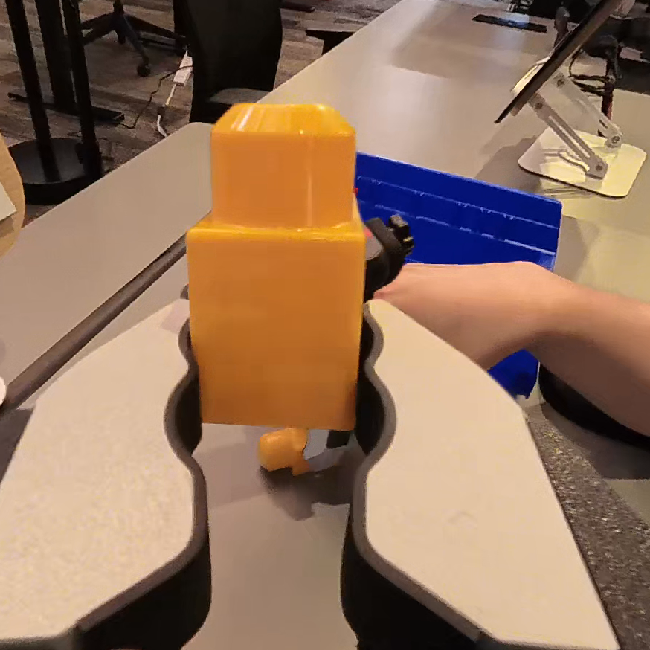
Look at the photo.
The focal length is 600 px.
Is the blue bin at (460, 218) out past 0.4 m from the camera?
Yes.
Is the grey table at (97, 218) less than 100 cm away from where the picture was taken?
Yes.
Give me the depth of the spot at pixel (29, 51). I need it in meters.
1.859 m.
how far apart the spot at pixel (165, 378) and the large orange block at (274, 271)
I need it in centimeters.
2.7 cm.
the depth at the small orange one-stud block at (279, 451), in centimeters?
41.7 cm.
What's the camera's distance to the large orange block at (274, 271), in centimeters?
10.6 cm.
